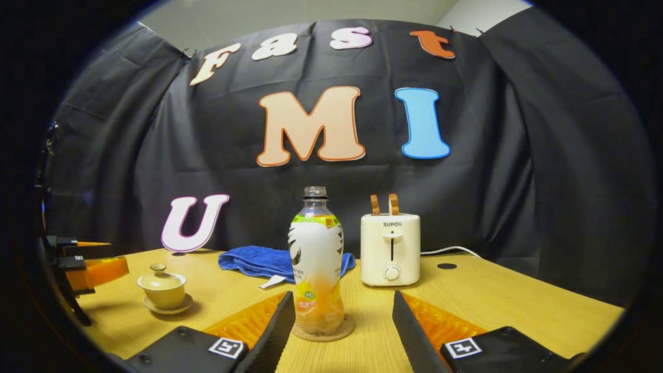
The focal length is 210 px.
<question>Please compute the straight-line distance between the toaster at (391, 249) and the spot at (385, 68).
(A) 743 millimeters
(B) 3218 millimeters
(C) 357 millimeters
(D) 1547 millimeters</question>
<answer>(A)</answer>
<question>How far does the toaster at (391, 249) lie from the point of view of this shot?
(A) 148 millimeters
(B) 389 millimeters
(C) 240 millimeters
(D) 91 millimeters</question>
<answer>(B)</answer>
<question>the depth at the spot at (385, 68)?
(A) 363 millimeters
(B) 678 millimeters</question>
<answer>(B)</answer>
